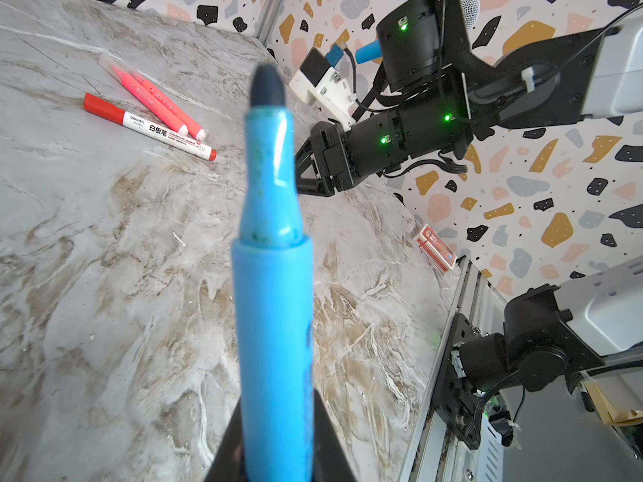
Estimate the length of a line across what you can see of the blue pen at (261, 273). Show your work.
Physical size ≈ 1.4 cm
Opposite edges: (233, 275), (312, 272)
Apparent size = sqrt((312 - 233)^2 + (275 - 272)^2) = 79 px
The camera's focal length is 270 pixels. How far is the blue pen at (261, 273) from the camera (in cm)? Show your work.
Distance = focal length * physical size / apparent size = 270 * 1.4 / 79 = 4.8 cm
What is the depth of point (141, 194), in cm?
28.1
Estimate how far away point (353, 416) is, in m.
0.274
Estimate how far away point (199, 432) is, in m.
0.202
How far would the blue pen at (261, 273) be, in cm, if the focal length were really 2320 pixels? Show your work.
Distance = focal length * physical size / apparent size = 2320 * 1.4 / 79 = 41.1 cm
